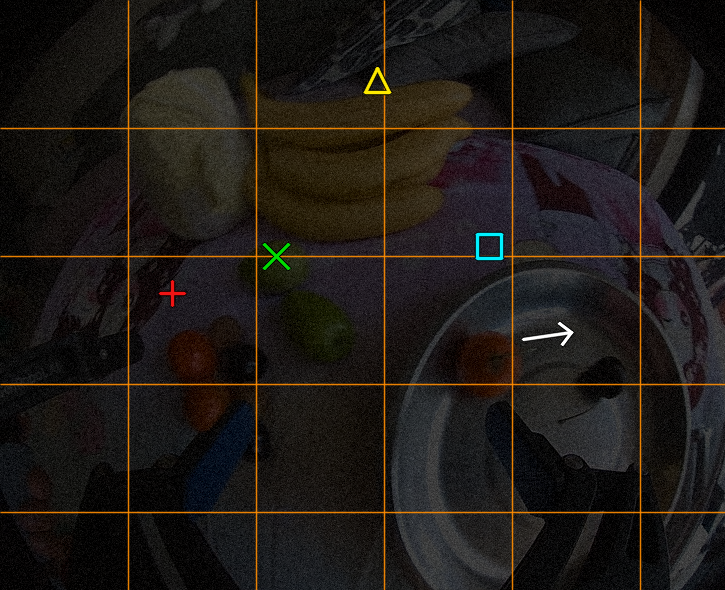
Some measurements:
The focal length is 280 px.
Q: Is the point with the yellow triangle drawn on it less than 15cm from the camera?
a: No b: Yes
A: a
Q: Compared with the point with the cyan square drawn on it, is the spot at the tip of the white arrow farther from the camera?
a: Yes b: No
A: b
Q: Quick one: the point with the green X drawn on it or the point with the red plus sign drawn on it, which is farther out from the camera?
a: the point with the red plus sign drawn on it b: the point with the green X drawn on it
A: a
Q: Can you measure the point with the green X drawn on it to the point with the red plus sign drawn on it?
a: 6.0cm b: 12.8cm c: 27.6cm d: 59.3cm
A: b
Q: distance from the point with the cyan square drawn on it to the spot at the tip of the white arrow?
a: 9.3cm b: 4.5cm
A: a
